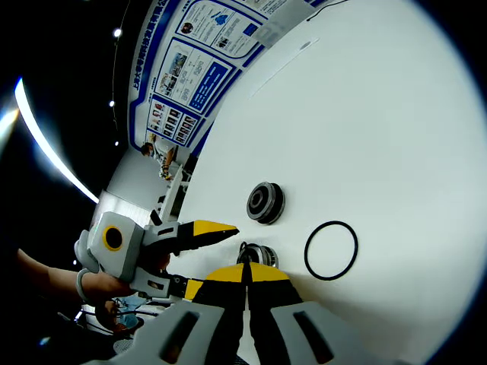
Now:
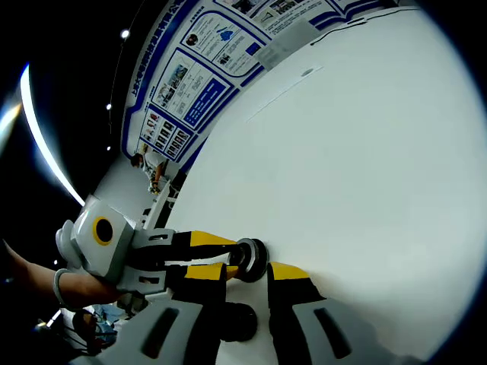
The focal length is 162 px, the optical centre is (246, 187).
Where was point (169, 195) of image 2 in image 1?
[182, 180]
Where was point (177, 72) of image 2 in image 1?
[177, 60]
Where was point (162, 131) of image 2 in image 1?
[169, 119]
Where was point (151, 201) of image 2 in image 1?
[164, 188]
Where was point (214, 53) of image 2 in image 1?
[212, 38]
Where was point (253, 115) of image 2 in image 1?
[257, 90]
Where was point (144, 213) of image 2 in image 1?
[159, 201]
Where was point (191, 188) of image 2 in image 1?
[204, 164]
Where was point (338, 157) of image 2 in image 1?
[334, 109]
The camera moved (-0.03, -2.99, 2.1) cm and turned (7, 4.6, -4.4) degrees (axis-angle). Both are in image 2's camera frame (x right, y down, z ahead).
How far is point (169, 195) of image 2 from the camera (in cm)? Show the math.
Same point in image 1: (182, 180)
Lens distortion: too large to triangulate
Estimated depth ≈ 200.8 cm
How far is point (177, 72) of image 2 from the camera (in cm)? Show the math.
Same point in image 1: (177, 60)
Lens distortion: too large to triangulate
Estimated depth ≈ 174.1 cm
